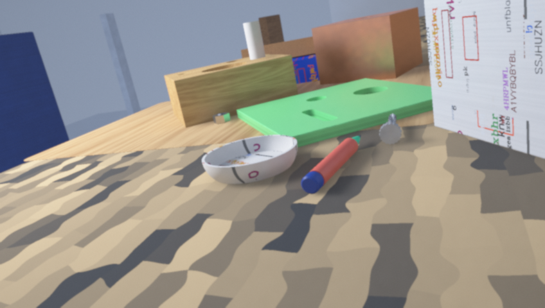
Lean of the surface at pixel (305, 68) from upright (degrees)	0 deg
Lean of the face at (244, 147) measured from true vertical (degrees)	18 deg
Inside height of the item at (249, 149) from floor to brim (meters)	0.01 m
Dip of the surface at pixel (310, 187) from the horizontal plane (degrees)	90 deg
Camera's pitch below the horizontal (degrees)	17 deg
